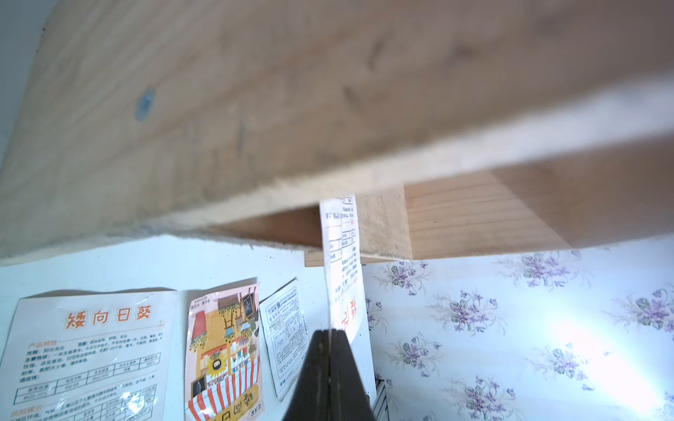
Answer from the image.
<question>How far from the camera would you say pixel (92, 94) is (mm)?</question>
<answer>99</answer>
<question>Give me the depth of pixel (606, 289). [mm]</question>
<answer>593</answer>
<question>What is the direct line distance between pixel (92, 94) and pixel (606, 289) (mm)?</question>
<answer>963</answer>
<question>Checking: how far is pixel (437, 365) from my camera right now (mm)?</question>
<answer>739</answer>
